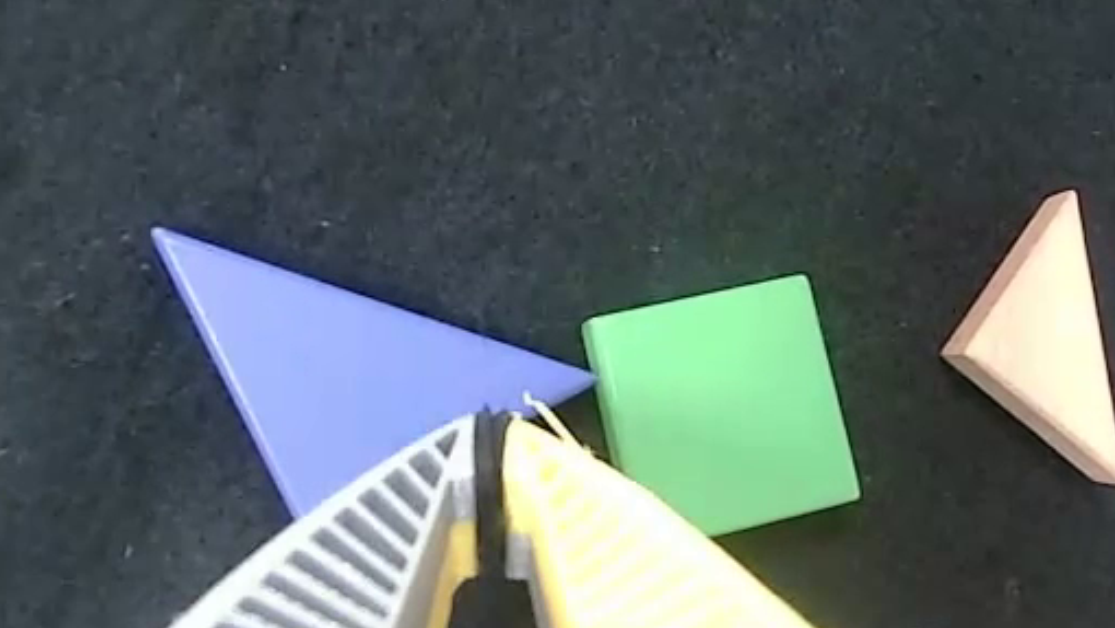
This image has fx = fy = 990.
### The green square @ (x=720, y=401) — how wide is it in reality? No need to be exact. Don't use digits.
four centimetres

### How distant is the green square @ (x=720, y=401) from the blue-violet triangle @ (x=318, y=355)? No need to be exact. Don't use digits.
six centimetres

